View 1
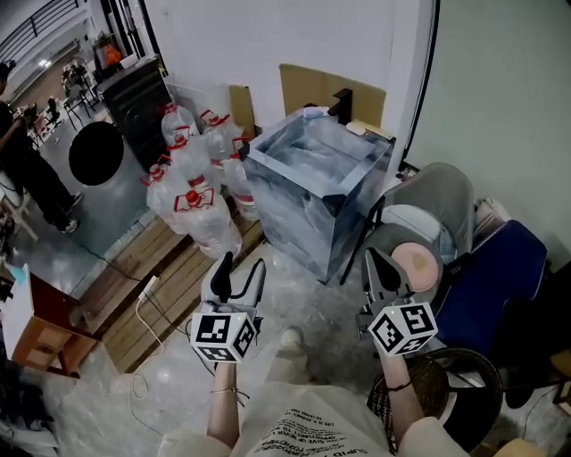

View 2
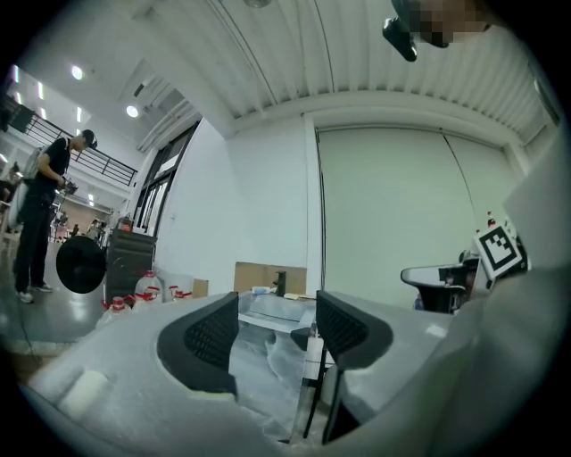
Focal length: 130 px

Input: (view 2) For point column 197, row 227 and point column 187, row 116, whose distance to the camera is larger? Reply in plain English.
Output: Point column 187, row 116 is farther.
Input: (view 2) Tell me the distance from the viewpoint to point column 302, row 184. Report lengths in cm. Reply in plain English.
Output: Point column 302, row 184 sits about 113.5 centimeters away.
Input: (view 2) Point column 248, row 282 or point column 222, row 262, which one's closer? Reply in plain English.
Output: It looks like point column 248, row 282 is nearer.
